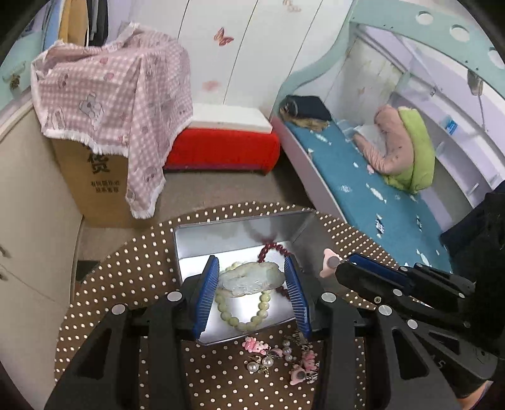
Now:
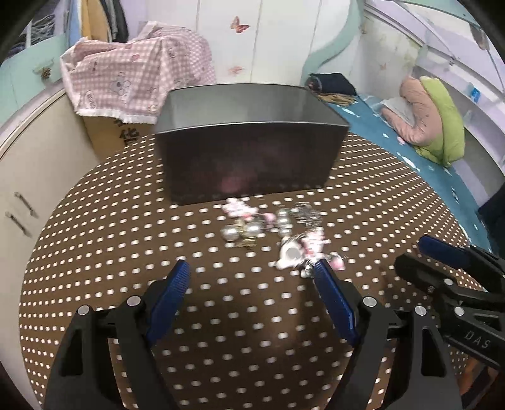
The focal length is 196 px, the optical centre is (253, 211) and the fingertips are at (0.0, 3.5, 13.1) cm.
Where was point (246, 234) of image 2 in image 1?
[263, 366]
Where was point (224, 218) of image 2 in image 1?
[244, 352]
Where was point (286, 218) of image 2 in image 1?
[290, 346]
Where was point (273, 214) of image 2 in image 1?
[282, 349]
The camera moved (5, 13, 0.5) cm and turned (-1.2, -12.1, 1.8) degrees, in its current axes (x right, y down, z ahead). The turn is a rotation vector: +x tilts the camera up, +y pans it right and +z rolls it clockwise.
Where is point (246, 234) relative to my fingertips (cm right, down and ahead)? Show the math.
In image 1: (263, 366)
Lens distortion: too large to triangulate
Depth by eye: about 13.6 cm
Right of the camera = (x - centre x) * depth / focal length = (246 - 253) * 13.6 / 196 = -0.5 cm
Down from the camera = (y - centre y) * depth / focal length = (234 - 211) * 13.6 / 196 = 1.6 cm
Offset = (right, down, depth) - fingertips = (-0.5, 1.6, 13.6) - (0.0, 3.5, 13.1) = (-0.5, -1.9, 0.5) cm
Between the fingers? maybe
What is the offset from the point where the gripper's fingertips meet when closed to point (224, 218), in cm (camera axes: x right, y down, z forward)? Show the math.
In image 1: (244, 352)
Lens distortion: too large to triangulate
Depth by eye: about 15.1 cm
Right of the camera = (x - centre x) * depth / focal length = (224 - 253) * 15.1 / 196 = -2.2 cm
Down from the camera = (y - centre y) * depth / focal length = (218 - 211) * 15.1 / 196 = 0.5 cm
Offset = (right, down, depth) - fingertips = (-2.2, 0.5, 15.1) - (0.0, 3.5, 13.1) = (-2.2, -3.0, 2.0) cm
Between the fingers? no
